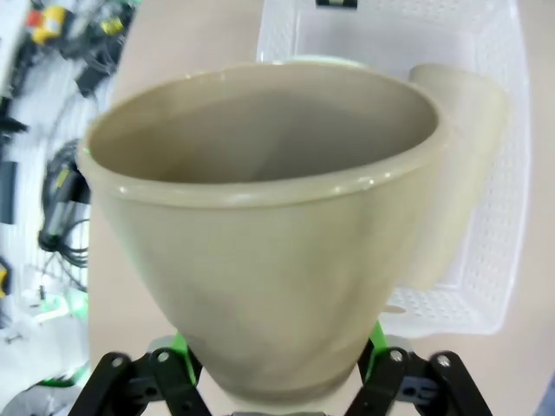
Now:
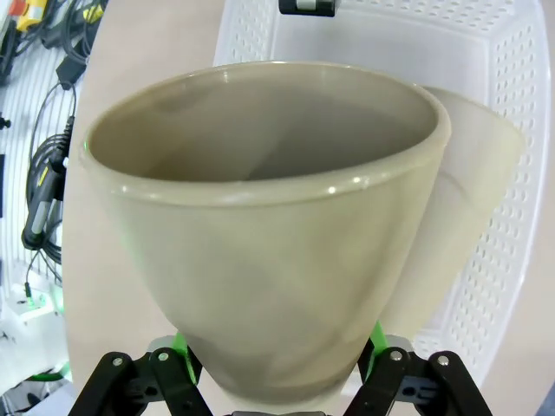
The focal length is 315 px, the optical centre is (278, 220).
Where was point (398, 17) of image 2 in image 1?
[397, 20]
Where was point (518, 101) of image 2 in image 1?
[500, 77]
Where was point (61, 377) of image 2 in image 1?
[72, 384]
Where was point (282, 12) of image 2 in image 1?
[317, 6]
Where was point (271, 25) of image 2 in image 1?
[294, 25]
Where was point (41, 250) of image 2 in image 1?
[56, 253]
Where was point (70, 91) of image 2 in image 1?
[90, 98]
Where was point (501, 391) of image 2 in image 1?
[519, 347]
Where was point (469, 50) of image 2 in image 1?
[458, 44]
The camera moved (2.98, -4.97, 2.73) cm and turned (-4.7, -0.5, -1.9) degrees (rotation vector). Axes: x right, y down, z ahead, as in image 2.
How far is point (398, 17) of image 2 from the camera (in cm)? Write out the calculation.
In image 1: (397, 20)
Lens distortion: too large to triangulate
Estimated depth ≈ 21.6 cm
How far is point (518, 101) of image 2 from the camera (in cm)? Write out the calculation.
In image 1: (500, 77)
Lens distortion: too large to triangulate
Estimated depth ≈ 16.3 cm
